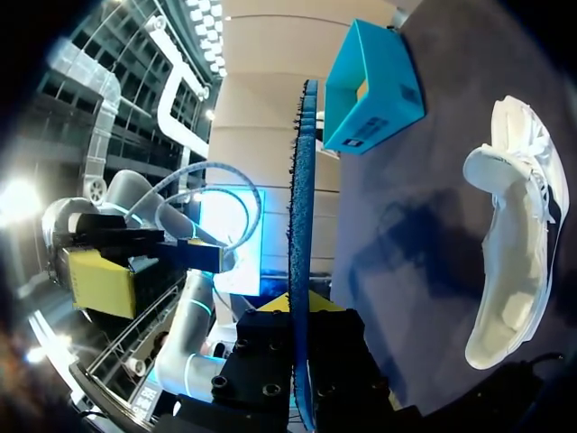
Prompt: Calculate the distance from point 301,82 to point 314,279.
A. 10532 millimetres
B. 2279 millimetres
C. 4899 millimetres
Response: B

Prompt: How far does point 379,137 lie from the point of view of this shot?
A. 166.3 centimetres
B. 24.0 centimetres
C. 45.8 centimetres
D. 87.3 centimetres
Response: C

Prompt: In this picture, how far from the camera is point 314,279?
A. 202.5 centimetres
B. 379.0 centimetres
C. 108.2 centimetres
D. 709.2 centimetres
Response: A

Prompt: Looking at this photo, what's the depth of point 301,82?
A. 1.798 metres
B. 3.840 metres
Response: A

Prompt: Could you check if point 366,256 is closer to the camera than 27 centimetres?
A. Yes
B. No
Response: B

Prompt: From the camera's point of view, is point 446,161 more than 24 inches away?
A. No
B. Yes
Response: A

